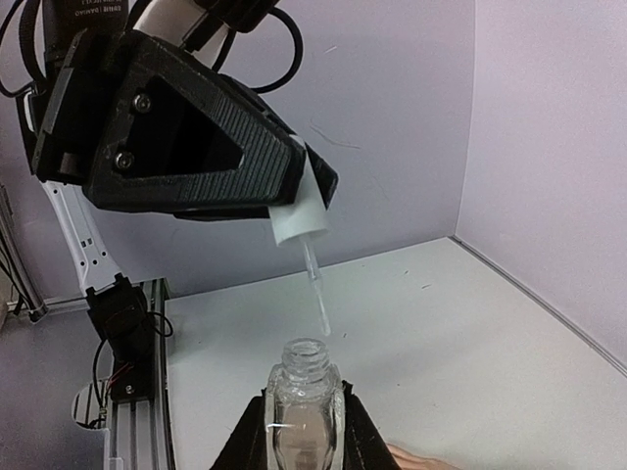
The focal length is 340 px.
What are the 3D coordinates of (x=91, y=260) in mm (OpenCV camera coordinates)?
(-291, 34, 394)

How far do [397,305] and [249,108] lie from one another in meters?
0.59

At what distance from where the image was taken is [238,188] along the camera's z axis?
0.09m

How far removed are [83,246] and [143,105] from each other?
38.9 cm

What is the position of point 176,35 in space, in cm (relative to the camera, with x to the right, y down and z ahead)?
(-5.7, -8.9, 12.4)

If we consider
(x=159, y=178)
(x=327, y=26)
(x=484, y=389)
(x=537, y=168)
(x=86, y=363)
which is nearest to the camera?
(x=159, y=178)

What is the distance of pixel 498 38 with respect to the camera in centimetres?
59.5

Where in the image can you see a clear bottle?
(306, 392)

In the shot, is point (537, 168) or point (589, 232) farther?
point (537, 168)

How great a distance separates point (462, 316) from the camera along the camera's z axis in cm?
57.5

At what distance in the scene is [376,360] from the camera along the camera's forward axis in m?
0.50

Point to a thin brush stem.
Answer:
(314, 289)

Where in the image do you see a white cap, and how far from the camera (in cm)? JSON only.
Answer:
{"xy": [298, 220], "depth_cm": 8.6}

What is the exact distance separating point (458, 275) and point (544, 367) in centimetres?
29.7

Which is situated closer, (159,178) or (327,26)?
(159,178)

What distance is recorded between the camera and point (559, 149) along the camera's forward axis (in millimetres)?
526

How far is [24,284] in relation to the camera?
20.95 inches

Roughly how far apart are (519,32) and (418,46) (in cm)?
23.5

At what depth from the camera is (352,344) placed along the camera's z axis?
53.6 cm

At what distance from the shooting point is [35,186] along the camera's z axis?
0.50 meters
